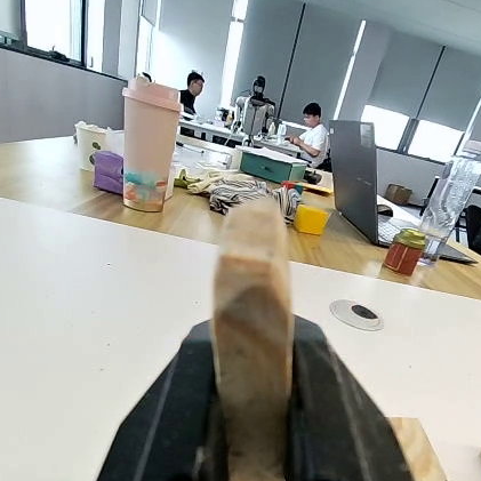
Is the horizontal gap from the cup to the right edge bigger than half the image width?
yes

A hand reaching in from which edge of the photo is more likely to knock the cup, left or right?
left

